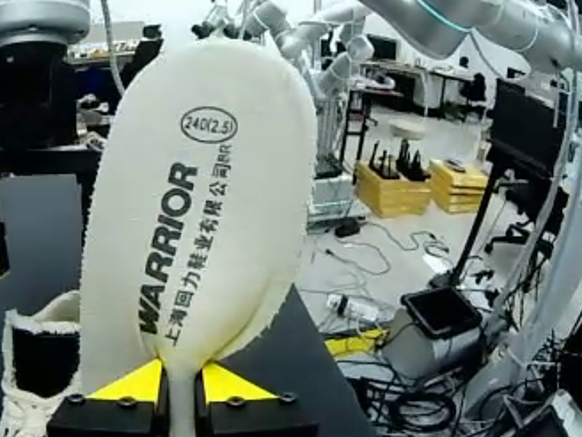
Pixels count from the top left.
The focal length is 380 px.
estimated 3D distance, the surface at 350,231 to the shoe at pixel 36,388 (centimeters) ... 205
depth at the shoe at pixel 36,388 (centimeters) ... 21
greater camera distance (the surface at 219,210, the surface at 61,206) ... surface at 61,206
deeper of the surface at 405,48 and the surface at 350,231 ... surface at 405,48
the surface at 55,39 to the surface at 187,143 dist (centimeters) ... 21
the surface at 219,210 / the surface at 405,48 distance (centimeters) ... 643
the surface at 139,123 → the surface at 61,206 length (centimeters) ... 63
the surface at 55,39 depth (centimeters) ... 21
